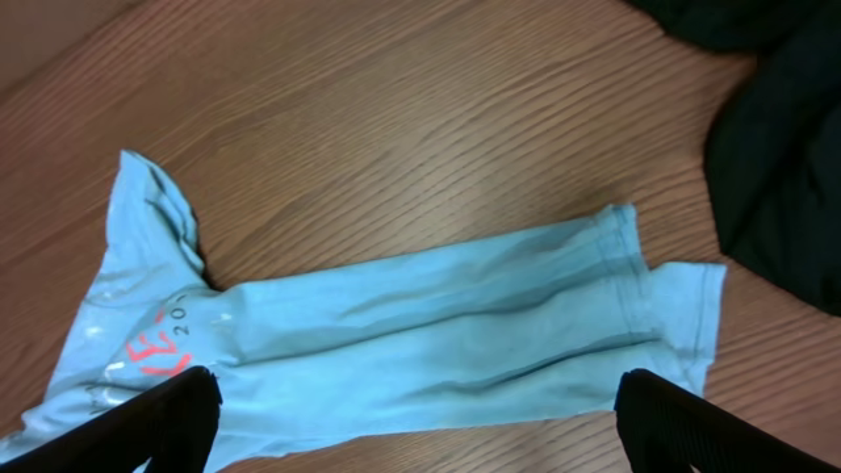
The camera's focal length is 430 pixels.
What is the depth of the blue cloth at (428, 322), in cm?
41.2
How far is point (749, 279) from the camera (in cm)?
36.1
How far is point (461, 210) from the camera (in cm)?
39.3
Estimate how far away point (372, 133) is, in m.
0.402
